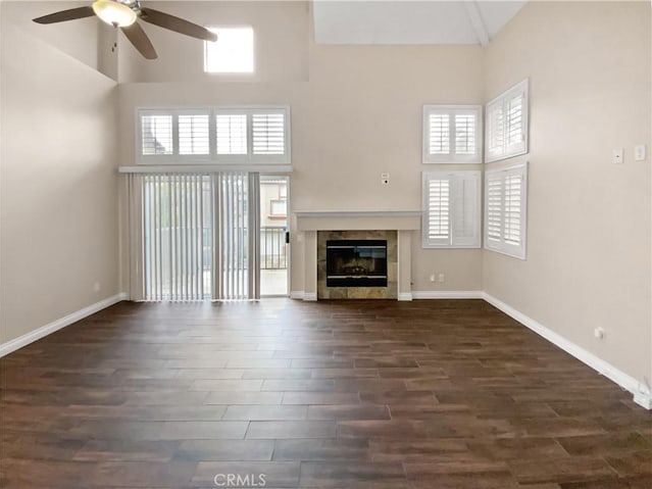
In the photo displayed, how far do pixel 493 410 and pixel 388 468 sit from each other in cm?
99

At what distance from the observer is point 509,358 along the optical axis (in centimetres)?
355

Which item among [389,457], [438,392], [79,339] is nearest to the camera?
[389,457]

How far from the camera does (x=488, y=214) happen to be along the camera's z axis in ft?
18.5

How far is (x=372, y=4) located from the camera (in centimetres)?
537

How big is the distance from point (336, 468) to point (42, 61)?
500 centimetres

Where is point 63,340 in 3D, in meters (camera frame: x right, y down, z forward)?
(-2.80, 1.02, 4.09)

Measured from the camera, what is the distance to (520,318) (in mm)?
4691

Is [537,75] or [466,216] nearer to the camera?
[537,75]

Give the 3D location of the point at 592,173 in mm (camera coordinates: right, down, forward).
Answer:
(2352, -631, 3384)

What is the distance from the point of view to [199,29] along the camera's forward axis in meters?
3.50

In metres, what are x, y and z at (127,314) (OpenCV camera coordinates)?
(-2.64, 0.93, 5.08)

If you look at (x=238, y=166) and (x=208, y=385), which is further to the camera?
(x=238, y=166)

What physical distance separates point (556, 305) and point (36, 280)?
5518 millimetres

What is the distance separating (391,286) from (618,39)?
13.0 feet

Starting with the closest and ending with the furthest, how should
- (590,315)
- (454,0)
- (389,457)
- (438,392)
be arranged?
(389,457) → (438,392) → (590,315) → (454,0)

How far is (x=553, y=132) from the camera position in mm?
3987

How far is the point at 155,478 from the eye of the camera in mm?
1997

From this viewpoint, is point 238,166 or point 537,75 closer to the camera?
point 537,75

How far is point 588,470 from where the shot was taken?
2.05m

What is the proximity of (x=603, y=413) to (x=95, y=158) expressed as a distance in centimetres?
615

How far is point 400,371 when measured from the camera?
3274 mm

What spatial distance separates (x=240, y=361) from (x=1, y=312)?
2361 millimetres
